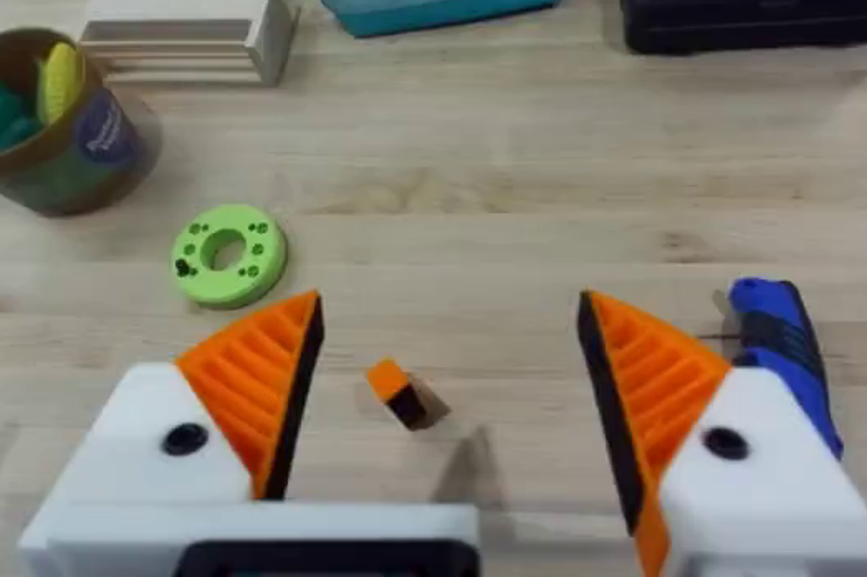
Input: Tell me the width of the lime-green disc at (222, 288) in the real world.
Output: about 91 mm
